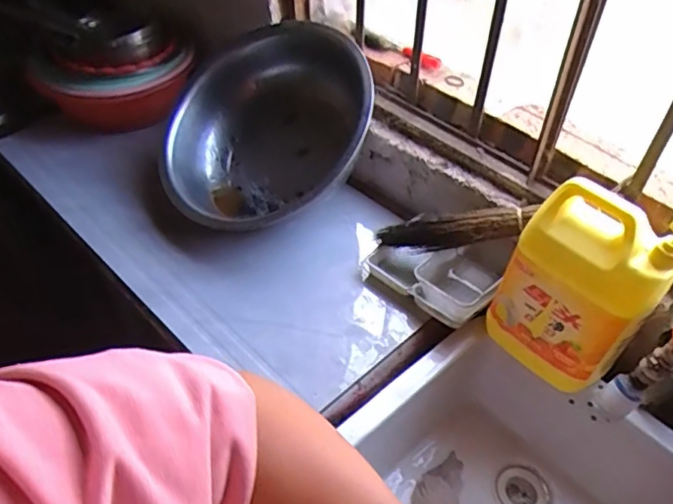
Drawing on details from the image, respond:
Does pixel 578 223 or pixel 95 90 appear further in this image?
pixel 95 90

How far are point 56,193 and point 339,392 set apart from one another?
75.9cm

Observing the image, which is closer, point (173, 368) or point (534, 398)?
point (173, 368)

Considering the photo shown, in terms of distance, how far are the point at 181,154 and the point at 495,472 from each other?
0.828 metres

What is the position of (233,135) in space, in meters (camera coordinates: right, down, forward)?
(-0.206, -0.232, 1.155)

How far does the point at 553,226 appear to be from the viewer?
75.7 cm

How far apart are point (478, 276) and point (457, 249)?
0.109m

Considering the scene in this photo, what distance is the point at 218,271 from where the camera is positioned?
102.9 cm

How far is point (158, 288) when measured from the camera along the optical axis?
998 millimetres

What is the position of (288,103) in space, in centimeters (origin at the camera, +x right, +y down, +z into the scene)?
(-9.4, -29.0, 113.6)

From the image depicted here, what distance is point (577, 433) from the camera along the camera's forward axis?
0.898 m

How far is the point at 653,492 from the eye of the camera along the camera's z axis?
849 mm

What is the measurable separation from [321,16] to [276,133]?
10.01 inches

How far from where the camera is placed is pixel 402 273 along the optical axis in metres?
0.974

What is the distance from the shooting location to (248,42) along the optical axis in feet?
3.680

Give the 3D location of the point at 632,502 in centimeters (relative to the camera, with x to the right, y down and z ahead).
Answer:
(45.3, 38.5, 86.6)

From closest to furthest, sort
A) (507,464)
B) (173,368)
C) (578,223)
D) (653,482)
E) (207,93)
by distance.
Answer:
(173,368)
(578,223)
(653,482)
(507,464)
(207,93)

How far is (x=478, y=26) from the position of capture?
3.632ft

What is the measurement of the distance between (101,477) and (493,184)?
2.753 feet

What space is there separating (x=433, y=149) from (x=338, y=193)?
0.184 metres

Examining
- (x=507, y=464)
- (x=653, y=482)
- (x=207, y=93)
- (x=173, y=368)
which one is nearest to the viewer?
(x=173, y=368)

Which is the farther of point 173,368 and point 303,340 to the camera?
point 303,340

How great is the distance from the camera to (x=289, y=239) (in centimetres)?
106.1
